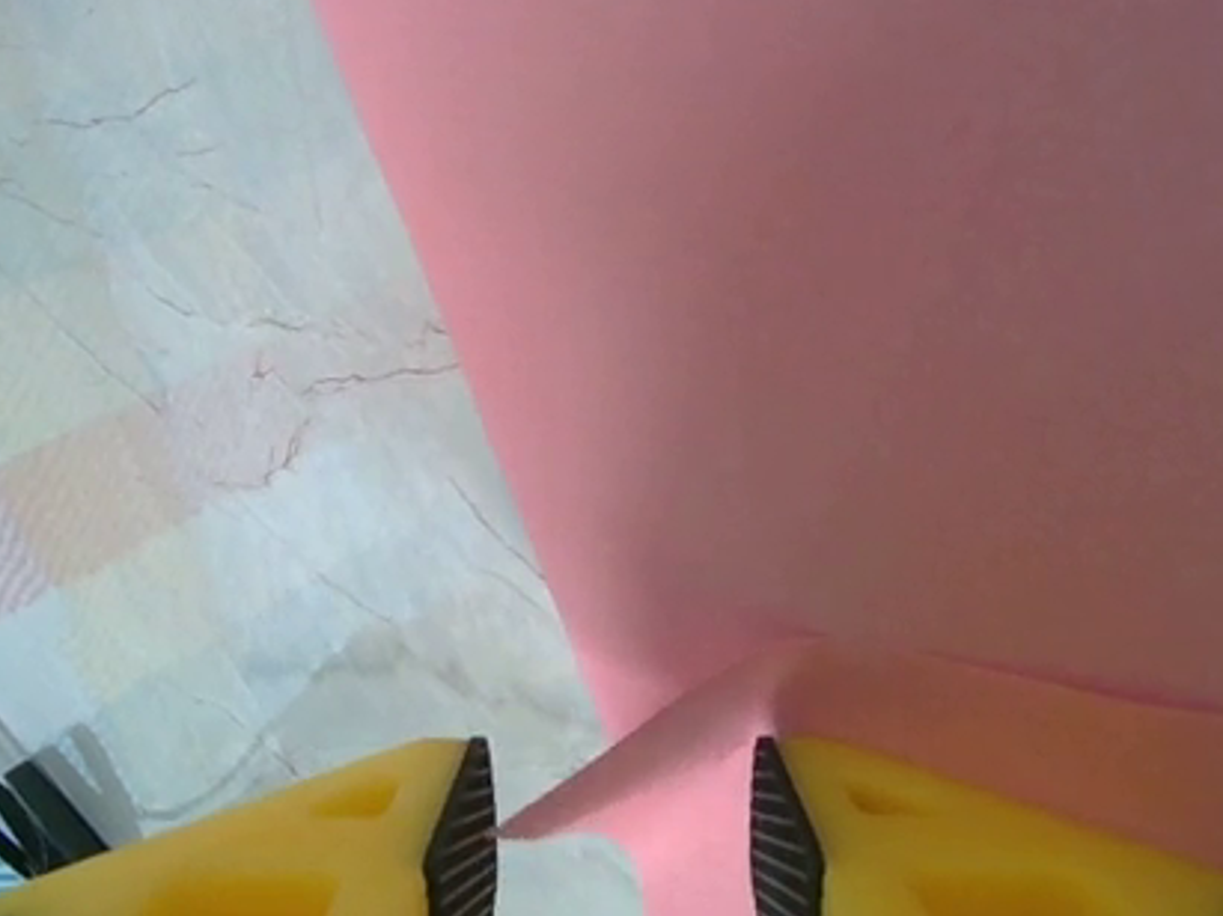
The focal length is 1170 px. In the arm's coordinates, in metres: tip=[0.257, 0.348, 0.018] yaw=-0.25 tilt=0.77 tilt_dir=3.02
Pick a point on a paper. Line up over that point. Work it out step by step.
Paper: pixel (1007, 173)
Spot straight below the gripper: (676, 748)
Offset right in the image ≈ 0.019 m
Offset up in the image ≈ 0.055 m
Image right, in the arm's axes = (cos(yaw), sin(yaw)) = (cos(-0.25), sin(-0.25)) = (0.969, -0.247)
Image up, in the arm's axes = (-sin(yaw), cos(yaw)) = (0.247, 0.969)
Move = offset right × image right + offset up × image up = 0.019 × (0.969, -0.247) + 0.055 × (0.247, 0.969) = (0.032, 0.049) m
Goal = tip + move = (0.257, 0.348) + (0.032, 0.049) = (0.289, 0.397) m
Distance to move = √(0.032² + 0.049²) = 0.059 m
Lined up before the move (within 0.02 m)? 0.059 ≥ 0.02, so no
